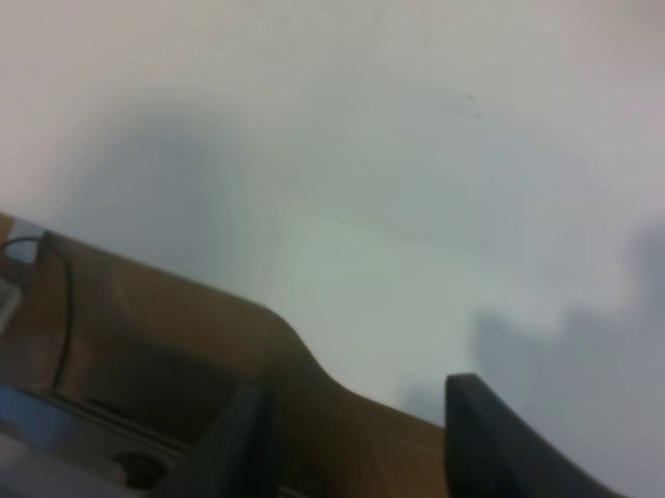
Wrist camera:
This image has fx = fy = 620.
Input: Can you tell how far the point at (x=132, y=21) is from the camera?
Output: I'd estimate 14.8 inches.
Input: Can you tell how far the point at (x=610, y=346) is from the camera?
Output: I'd estimate 11.9 inches.
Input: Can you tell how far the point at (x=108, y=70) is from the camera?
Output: I'd estimate 14.7 inches.
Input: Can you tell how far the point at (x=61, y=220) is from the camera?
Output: I'd estimate 13.9 inches.
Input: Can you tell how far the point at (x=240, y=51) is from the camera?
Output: I'd estimate 14.2 inches.
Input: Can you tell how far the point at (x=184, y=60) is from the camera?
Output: I'd estimate 14.4 inches.
